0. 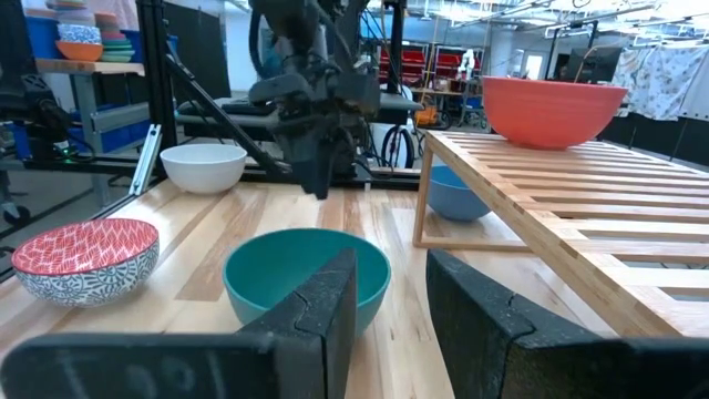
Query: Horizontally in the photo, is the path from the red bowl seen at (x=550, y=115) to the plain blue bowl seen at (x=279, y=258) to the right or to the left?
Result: left
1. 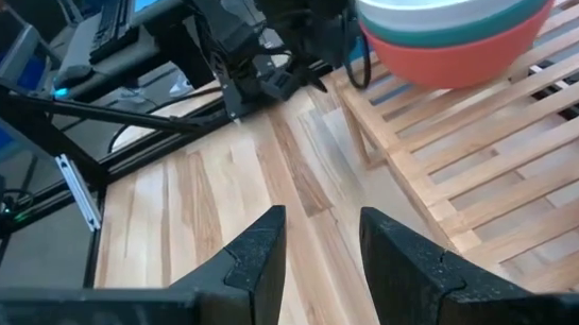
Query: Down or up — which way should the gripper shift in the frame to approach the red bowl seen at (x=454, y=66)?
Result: up
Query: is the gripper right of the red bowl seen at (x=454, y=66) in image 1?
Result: no
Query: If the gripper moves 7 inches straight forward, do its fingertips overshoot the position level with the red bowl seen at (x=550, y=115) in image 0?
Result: no
